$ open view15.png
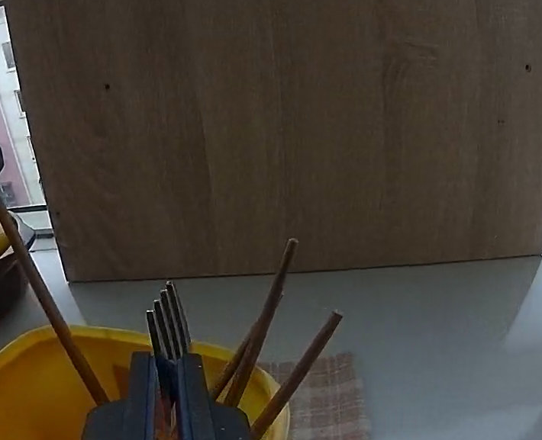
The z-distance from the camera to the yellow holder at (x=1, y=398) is 19.5 cm.
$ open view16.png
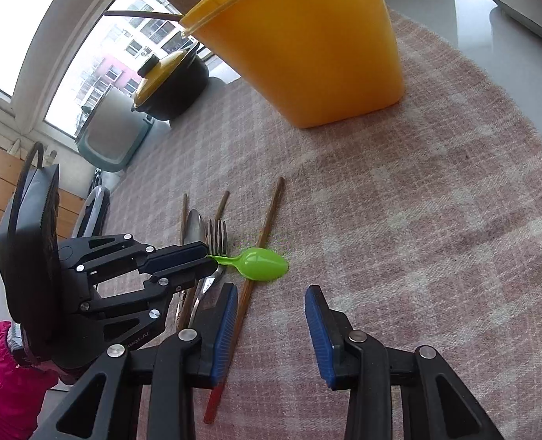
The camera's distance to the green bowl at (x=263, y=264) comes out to 17.1 cm.
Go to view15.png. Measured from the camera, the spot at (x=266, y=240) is 47.4 cm away.
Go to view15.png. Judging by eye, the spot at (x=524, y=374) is 35.2 cm from the camera.
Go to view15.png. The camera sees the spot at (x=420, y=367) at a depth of 36.9 cm.
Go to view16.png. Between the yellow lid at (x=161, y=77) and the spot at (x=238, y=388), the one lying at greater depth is the yellow lid at (x=161, y=77).
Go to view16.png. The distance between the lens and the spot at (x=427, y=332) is 10.3 cm.
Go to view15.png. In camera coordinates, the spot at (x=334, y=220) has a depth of 46.7 cm.
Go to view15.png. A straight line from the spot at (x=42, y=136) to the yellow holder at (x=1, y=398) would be 29.9 cm long.
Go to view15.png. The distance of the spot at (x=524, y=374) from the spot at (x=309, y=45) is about 34.1 cm.
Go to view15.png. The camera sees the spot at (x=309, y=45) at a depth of 39.9 cm.
